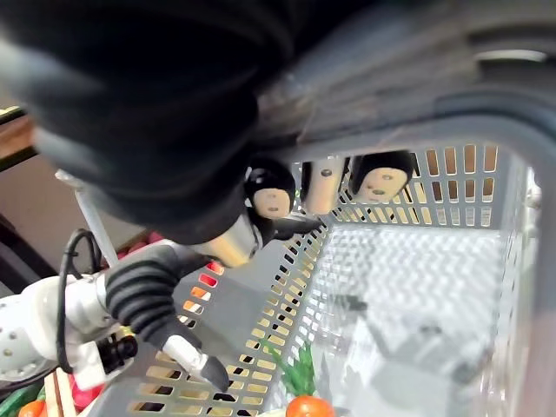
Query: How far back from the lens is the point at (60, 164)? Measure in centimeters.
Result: 6.5 centimeters
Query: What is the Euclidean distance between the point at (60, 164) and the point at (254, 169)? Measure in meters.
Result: 0.052 meters
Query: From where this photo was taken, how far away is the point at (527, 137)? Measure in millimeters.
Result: 53 millimeters
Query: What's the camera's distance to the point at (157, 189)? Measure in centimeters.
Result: 6.3 centimeters
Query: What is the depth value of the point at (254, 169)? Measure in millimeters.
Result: 87 millimeters
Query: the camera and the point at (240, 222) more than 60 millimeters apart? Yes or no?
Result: Yes
